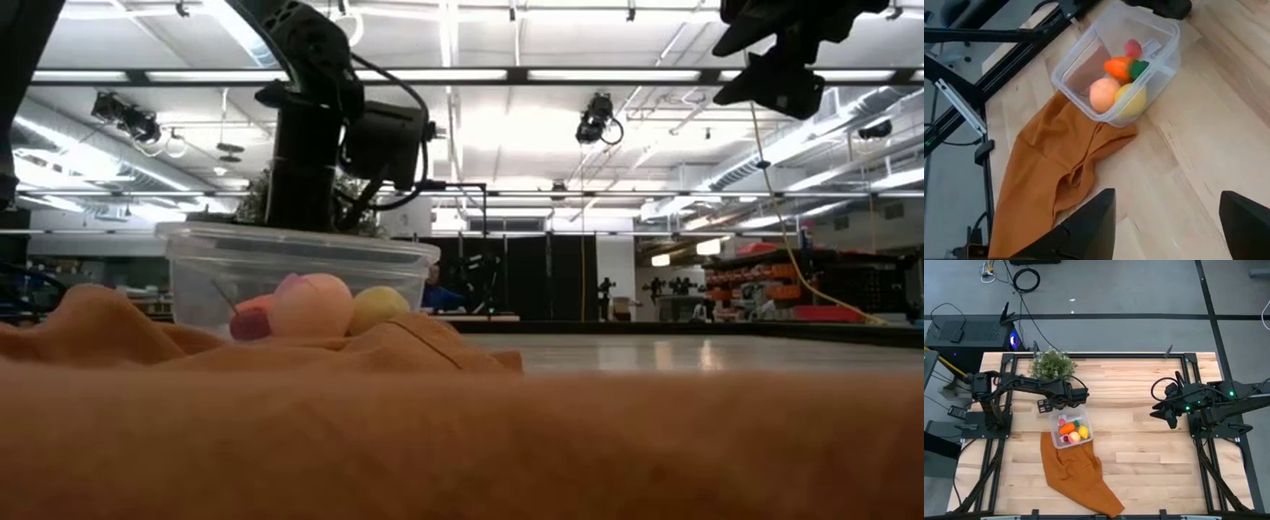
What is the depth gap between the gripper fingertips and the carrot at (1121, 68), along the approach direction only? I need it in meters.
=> 0.355
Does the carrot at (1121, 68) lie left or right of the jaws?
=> left
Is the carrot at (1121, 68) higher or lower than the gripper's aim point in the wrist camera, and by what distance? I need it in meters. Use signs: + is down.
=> -0.026
